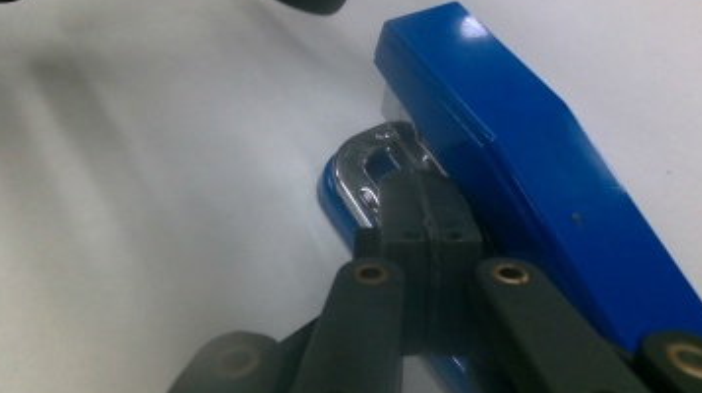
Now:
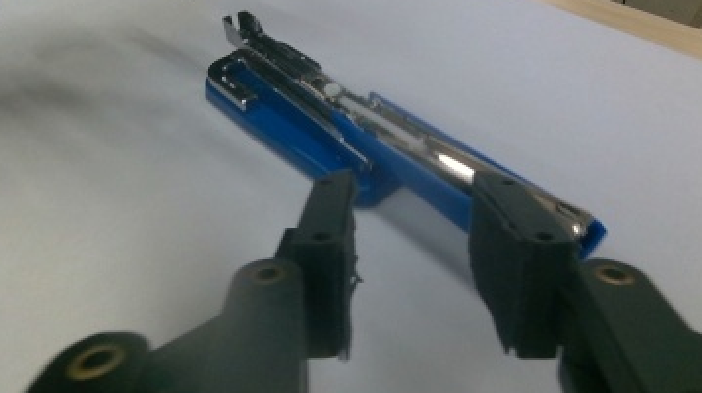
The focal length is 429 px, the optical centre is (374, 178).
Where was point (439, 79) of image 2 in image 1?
out of view
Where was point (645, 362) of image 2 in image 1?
on the gripper
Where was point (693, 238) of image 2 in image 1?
out of view
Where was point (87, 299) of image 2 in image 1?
out of view
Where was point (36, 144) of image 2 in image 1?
[12, 258]
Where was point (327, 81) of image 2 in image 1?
hidden
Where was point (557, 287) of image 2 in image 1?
on the gripper
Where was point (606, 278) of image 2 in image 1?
on the gripper
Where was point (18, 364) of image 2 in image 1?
out of view
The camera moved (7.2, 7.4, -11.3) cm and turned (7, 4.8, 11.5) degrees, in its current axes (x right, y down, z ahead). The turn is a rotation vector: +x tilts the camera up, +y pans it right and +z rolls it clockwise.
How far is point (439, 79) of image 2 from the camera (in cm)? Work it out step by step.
Match in image 1: out of view, so can't triangulate
Depth by eye ≈ 26.2 cm
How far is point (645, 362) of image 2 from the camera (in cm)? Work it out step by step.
Match in image 1: it moves with the camera, so can't triangulate
Depth by eye ≈ 5.1 cm
